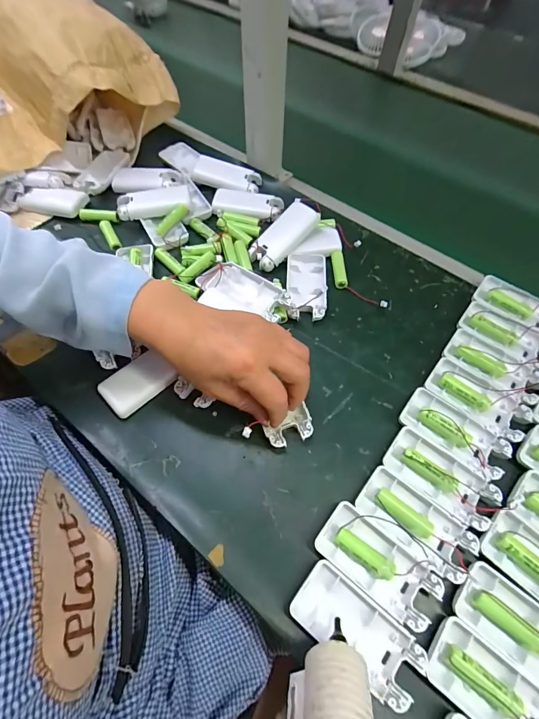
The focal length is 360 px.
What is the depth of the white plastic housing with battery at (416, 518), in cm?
29.8
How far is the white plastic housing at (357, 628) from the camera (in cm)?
26.4
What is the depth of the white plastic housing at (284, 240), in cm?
44.7
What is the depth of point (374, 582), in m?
0.277
